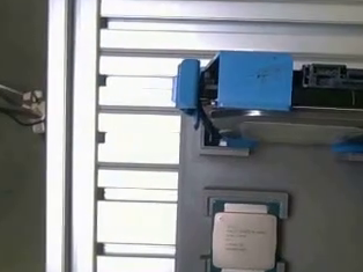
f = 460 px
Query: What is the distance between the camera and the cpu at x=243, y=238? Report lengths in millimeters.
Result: 295 mm
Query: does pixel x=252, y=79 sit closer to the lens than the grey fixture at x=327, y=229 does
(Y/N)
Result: Y
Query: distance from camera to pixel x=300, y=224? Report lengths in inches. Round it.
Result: 12 in
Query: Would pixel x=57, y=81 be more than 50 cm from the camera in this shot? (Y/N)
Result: N
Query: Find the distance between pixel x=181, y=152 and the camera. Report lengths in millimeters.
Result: 317 mm
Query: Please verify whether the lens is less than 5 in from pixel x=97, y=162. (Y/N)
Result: N
